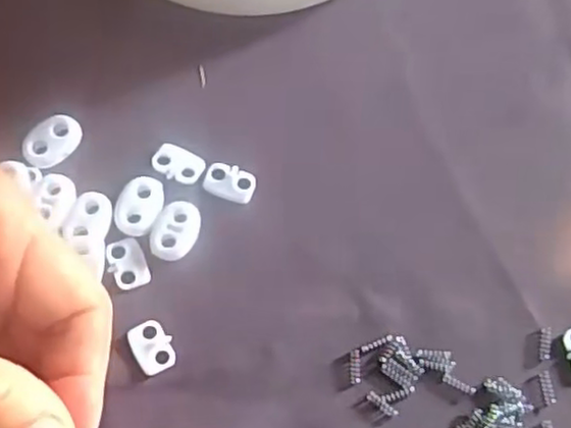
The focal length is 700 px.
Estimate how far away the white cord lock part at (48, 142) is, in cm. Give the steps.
Edges: (27, 163), (76, 120)
True span ≈ 2.4 cm
Apparent span = sqrt((76 - 27)^2 + (163 - 120)^2) = 65 px
Depth = focal length * true span / apparent span = 700 * 2.4 / 65 = 25.8 cm
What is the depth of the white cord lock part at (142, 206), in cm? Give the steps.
Edges: (138, 177), (138, 237)
True span ≈ 2.2 cm
Apparent span = 237 - 177 = 60 px
Depth = focal length * true span / apparent span = 700 * 2.2 / 60 = 25.7 cm
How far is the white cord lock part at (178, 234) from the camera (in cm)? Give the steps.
Edges: (175, 201), (174, 261)
True span ≈ 2.1 cm
Apparent span = sqrt((175 - 174)^2 + (261 - 201)^2) = 60 px
Depth = focal length * true span / apparent span = 700 * 2.1 / 60 = 24.5 cm
